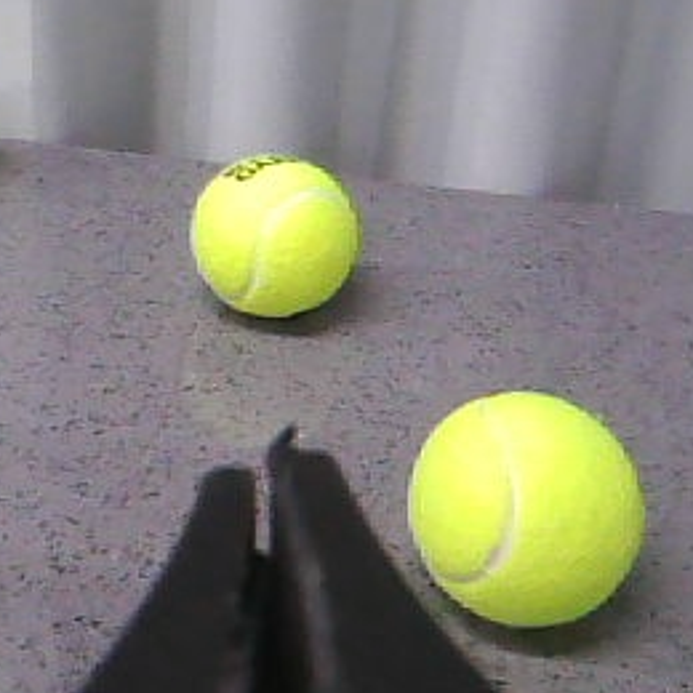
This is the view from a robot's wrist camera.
What would you say the width of the tennis ball located at column 526, row 489 is, in millimetres? Leave out the unit. 65
please estimate depth for the tennis ball located at column 526, row 489
[millimetres] Leave out the unit. 356
